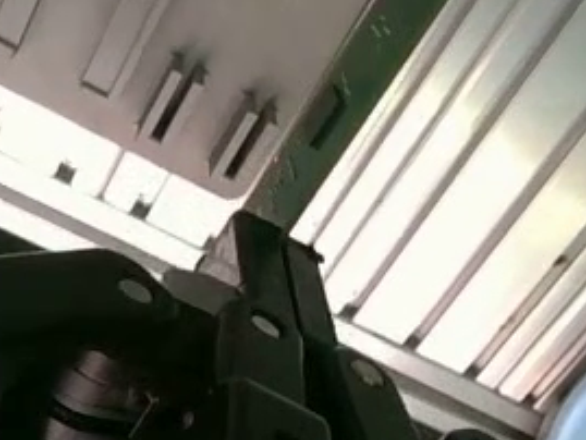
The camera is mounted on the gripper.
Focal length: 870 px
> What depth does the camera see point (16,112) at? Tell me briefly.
The z-distance from the camera to point (16,112) is 15.5 inches.
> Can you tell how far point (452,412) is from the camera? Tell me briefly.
In this image, the depth of point (452,412) is roughly 19.0 inches.
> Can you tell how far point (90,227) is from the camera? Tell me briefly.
Point (90,227) appears at a camera distance of 16.6 inches.
